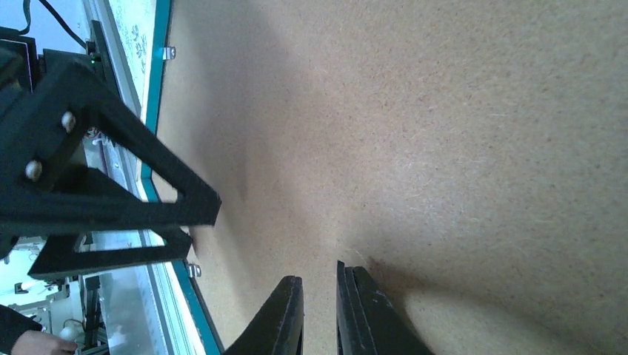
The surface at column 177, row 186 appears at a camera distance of 0.137 m.
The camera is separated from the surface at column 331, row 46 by 0.103 m.
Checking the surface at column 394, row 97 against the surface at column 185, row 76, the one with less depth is the surface at column 394, row 97.
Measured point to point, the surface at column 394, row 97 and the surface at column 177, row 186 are 0.098 m apart.
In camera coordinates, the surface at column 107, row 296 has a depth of 0.598 m.
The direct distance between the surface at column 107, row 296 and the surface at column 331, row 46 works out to 0.691 m.
